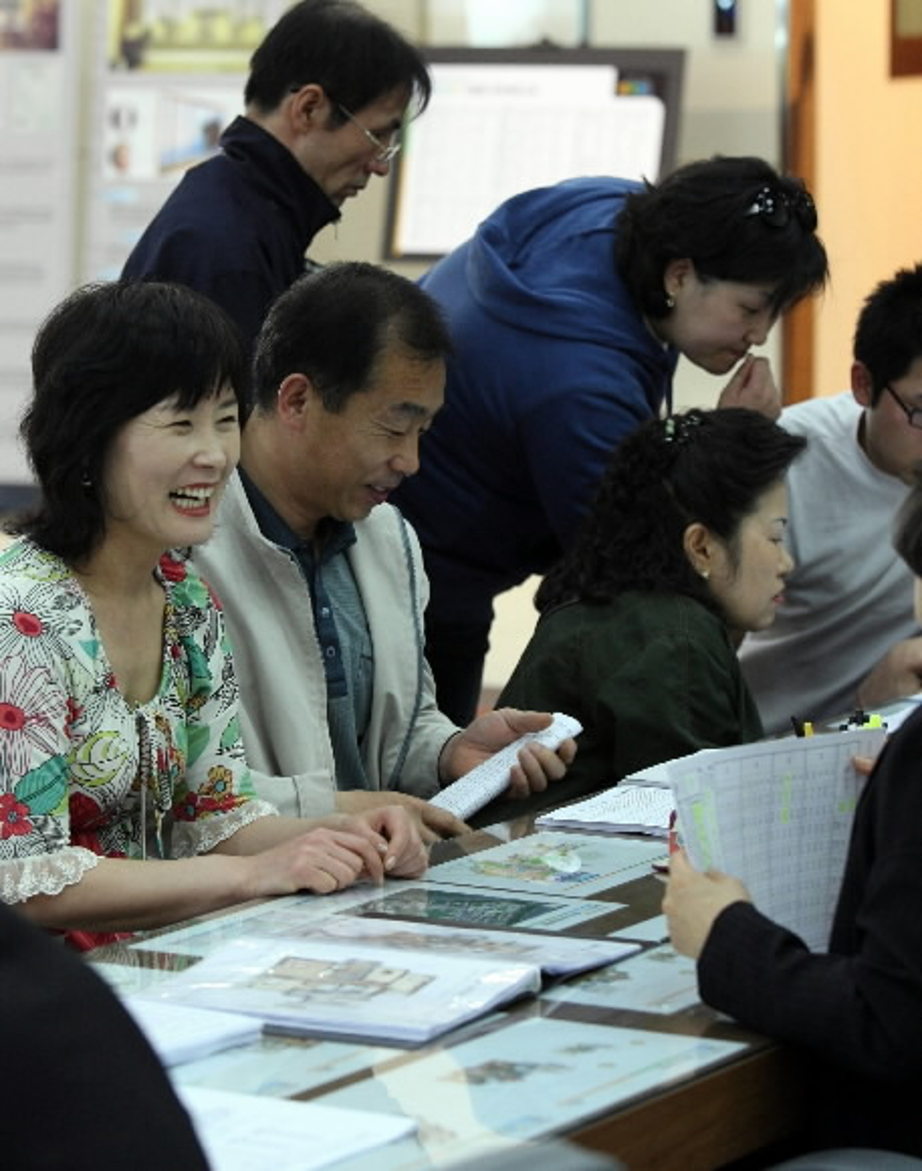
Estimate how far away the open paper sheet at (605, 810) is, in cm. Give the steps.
Endpoints: (538, 819), (669, 829)
Real size ≈ 14.2 cm
Apparent size = √((669 - 538)² + (829 - 819)²) = 131 px
Focal length ≈ 3710 px
Distance from the camera = focal length · real size / apparent size = 3710 · 14.2 / 131 = 402.2 cm
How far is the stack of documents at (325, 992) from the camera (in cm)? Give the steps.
Endpoints: (181, 972), (504, 1005)
Real size ≈ 24.3 cm
Apparent size = √((504 - 181)² + (1005 - 972)²) = 325 px
Distance from the camera = focal length · real size / apparent size = 3710 · 24.3 / 325 = 277.4 cm
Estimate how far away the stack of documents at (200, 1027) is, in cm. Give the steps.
Endpoints: (124, 1005), (262, 1030)
Real size ≈ 9.7 cm
Apparent size = √((262 - 124)² + (1030 - 1005)²) = 140 px
Distance from the camera = focal length · real size / apparent size = 3710 · 9.7 / 140 = 257.1 cm
